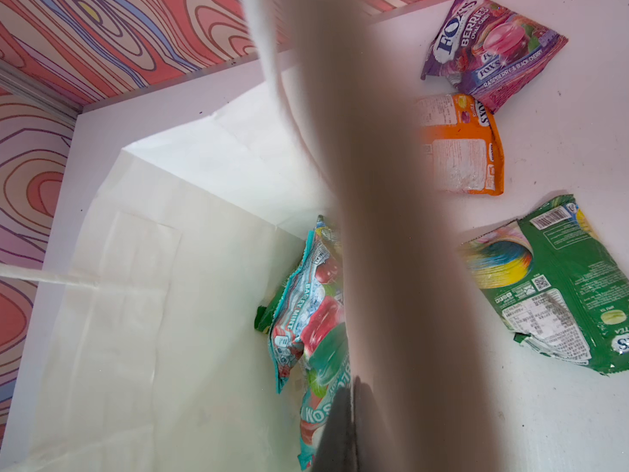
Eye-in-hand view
If the goal is to get the purple pouch at (493,50) farther from the photo's vertical midline, should I tap its left or right side?
Answer:
Left
Should someone who says the purple pouch at (493,50) appears right of the gripper in the wrist camera view be corrected?
Answer:
No
With the picture turned half a revolution, where would the green pouch at (569,287) lie relative to the gripper, right or left?
Answer:
Left
If rows were numbered upward starting from the bottom edge, which of the green pouch at (569,287) or the orange pouch at (460,149) would be in a lower-numbered row?
Answer:
The green pouch
Suppose a camera move to centre the orange pouch at (460,149) is too large. Which side of centre will the orange pouch at (460,149) end up on, right or left?
Answer:
Left
